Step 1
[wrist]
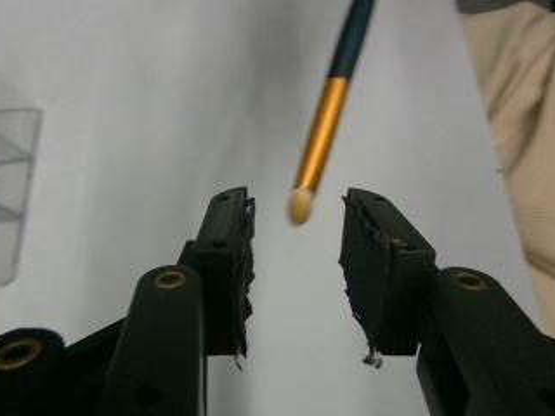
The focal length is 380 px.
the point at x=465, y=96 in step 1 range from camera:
261 millimeters.
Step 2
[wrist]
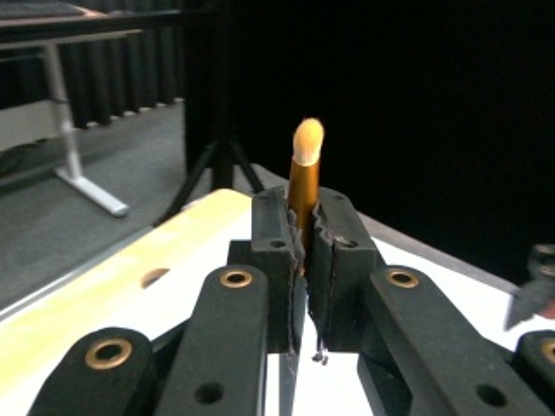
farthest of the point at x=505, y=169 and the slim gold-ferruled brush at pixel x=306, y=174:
The point at x=505, y=169.
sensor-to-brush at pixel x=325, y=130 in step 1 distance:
121 millimeters.
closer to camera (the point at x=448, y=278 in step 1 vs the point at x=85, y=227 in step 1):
The point at x=448, y=278 in step 1.
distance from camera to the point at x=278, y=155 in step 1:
249 millimeters.
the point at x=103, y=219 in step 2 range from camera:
1549 millimeters.
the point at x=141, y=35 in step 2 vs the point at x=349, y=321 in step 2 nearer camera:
The point at x=349, y=321 in step 2.
